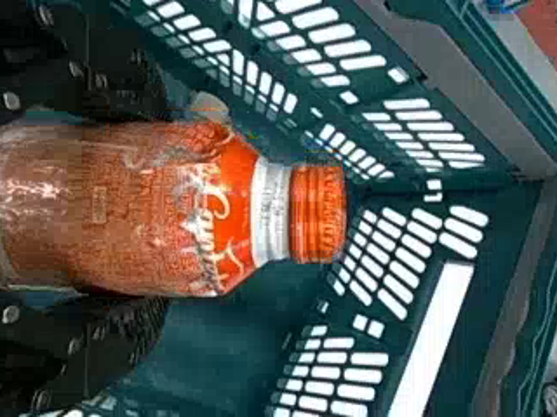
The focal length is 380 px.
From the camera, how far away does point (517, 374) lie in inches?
7.82

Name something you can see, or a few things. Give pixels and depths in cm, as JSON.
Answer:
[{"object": "orange bottle", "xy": [134, 209], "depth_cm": 13.8}]

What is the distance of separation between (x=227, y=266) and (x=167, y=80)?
266 millimetres

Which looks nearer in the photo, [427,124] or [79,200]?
[79,200]

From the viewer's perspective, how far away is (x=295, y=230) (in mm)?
140

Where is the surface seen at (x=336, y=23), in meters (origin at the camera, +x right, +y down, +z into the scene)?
(0.034, -0.108, 0.215)

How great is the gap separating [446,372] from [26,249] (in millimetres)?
239

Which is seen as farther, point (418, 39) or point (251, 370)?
point (251, 370)

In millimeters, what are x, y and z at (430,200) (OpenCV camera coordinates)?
(141, -7, 336)

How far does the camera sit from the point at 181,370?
35.7cm

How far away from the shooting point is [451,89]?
214mm

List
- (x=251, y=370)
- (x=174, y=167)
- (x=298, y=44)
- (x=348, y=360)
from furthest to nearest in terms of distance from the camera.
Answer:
(x=251, y=370), (x=348, y=360), (x=298, y=44), (x=174, y=167)

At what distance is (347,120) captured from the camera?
1.015 feet

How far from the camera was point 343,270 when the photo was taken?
0.39 m

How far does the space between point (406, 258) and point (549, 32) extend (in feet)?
8.73

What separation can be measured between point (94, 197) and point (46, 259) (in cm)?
3.2

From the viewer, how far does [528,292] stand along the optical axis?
21.4 cm

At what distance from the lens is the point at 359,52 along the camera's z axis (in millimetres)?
229
